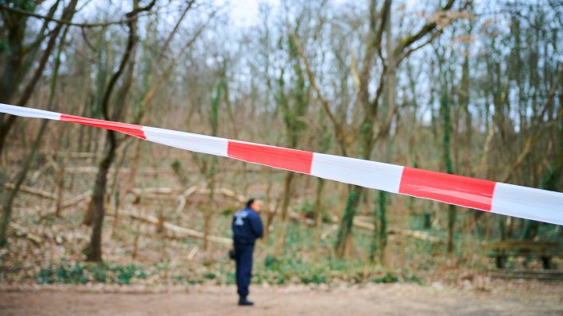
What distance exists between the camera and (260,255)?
13586 millimetres

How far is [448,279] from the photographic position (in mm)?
10398

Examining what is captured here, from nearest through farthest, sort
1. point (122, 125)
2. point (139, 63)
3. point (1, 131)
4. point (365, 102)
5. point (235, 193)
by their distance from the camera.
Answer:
point (122, 125) < point (1, 131) < point (365, 102) < point (139, 63) < point (235, 193)

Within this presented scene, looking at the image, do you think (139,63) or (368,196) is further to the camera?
(368,196)

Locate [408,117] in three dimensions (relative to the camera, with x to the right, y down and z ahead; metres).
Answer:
(5.76, -1.82, 19.06)

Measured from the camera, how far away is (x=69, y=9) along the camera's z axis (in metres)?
7.12

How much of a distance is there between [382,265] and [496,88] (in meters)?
7.28

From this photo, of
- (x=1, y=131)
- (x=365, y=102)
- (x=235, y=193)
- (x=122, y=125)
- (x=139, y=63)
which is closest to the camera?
(x=122, y=125)

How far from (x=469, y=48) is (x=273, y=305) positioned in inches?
403

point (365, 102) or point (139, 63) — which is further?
point (139, 63)

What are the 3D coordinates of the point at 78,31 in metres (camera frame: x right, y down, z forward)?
(-6.01, -3.75, 12.43)

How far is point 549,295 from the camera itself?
8.68 m

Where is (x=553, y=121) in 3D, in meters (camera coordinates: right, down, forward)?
(7.25, -0.96, 11.19)

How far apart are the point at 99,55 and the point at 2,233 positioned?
6.05 m

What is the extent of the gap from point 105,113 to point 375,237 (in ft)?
24.1

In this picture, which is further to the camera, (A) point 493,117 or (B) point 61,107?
(B) point 61,107

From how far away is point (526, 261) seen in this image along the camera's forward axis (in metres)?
12.8

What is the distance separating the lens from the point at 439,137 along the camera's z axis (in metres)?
18.8

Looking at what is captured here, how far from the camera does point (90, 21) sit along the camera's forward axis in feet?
39.3

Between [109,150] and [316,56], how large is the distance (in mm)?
8047

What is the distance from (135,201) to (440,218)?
13.5m

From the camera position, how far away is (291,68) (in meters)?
14.6

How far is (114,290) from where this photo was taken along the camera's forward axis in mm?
8195
